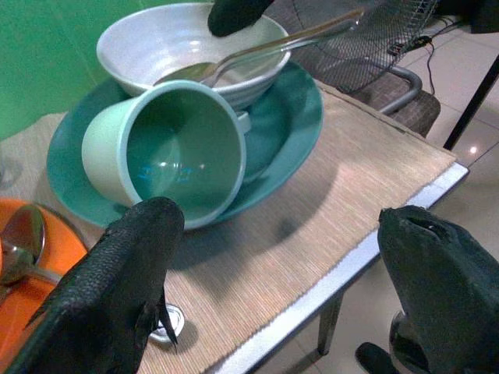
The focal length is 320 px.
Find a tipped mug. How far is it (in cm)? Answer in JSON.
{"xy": [168, 152], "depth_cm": 22.7}
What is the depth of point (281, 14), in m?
0.48
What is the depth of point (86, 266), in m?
0.06
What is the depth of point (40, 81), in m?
0.31
